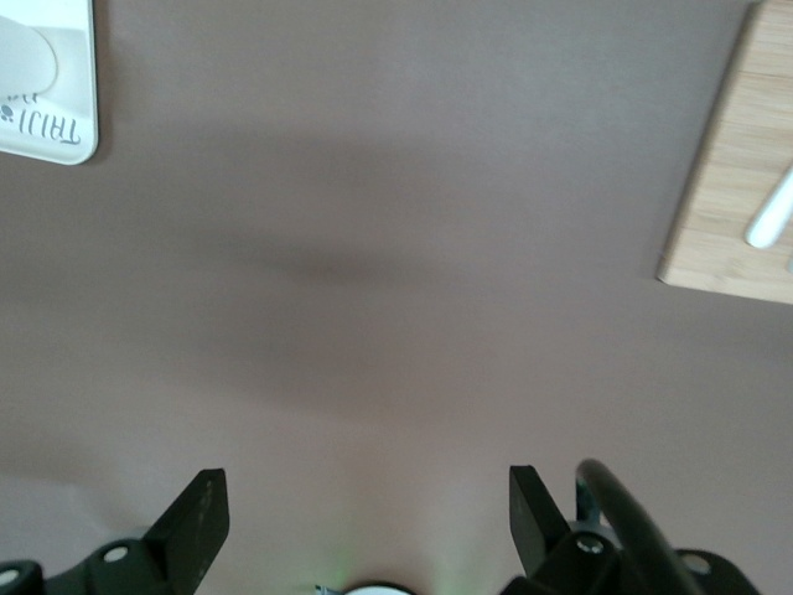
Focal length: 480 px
- gripper line to the board @ (744, 185), vertical (wrist cam): up: 130 millimetres
- fingertips to the board @ (744, 185) along approach axis: 268 millimetres
- end effector lateral offset to the board @ (744, 185): right: 317 millimetres
